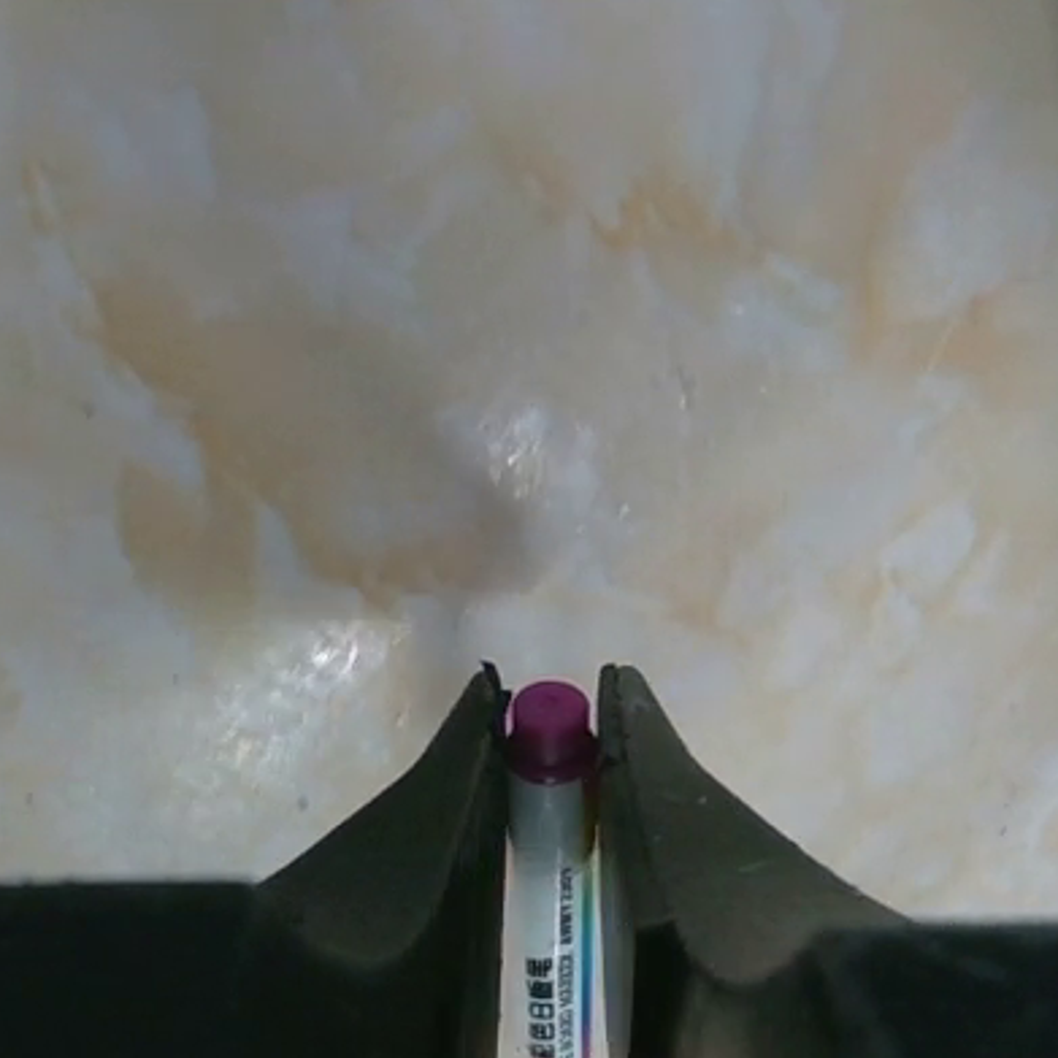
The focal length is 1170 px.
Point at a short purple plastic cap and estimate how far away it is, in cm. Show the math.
Location: (553, 745)
Opposite edges: (552, 683), (552, 783)
Size in the image = 783 - 683 = 100 px
Physical size ~ 1.1 cm
Depth = focal length * physical size / size in the image = 1170 * 1.1 / 100 = 12.9 cm
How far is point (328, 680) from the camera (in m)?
0.161
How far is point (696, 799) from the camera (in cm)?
9.9
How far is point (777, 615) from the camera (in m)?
0.182
